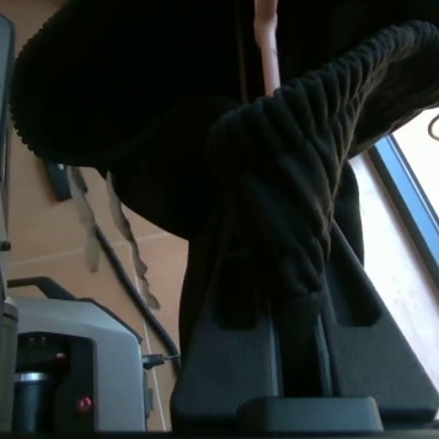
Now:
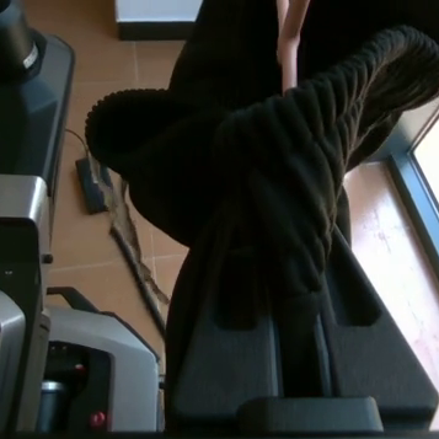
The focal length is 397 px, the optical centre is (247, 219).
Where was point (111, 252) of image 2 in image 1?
[84, 238]
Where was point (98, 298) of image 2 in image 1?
[76, 285]
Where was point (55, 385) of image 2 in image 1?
[38, 376]
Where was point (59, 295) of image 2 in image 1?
[33, 286]
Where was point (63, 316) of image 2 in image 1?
[39, 307]
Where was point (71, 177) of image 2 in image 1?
[36, 165]
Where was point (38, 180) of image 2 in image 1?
out of view
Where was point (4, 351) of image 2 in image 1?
out of view
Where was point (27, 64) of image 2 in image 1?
out of view
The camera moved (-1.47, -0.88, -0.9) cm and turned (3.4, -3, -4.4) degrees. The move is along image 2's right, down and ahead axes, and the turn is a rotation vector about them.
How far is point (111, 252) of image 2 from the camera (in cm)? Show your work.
In image 1: (84, 238)
Lens distortion: small
Corrected for the turn = (84, 238) rotated by (-3.4, 3, 4.4) degrees = (105, 249)
Parallax in x = 105 - 111 = -6 px, too small to triangulate
Depth by eye ≈ 129.5 cm
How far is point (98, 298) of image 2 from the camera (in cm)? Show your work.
In image 1: (76, 285)
Lens distortion: small
Corrected for the turn = (76, 285) rotated by (-3.4, 3, 4.4) degrees = (93, 295)
Parallax in x = 93 - 98 = -5 px, too small to triangulate
Depth by eye ≈ 122.1 cm
